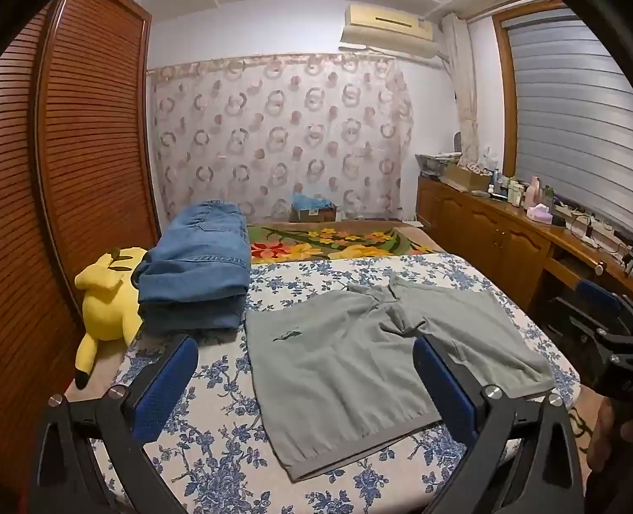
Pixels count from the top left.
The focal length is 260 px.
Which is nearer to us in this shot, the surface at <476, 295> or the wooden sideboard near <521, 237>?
surface at <476, 295>
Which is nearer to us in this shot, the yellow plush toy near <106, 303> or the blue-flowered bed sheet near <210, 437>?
blue-flowered bed sheet
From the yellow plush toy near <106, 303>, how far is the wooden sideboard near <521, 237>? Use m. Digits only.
1.741
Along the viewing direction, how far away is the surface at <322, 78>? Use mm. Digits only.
1693
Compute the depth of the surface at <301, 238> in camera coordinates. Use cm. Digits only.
135.3
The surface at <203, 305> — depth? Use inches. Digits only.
12.4
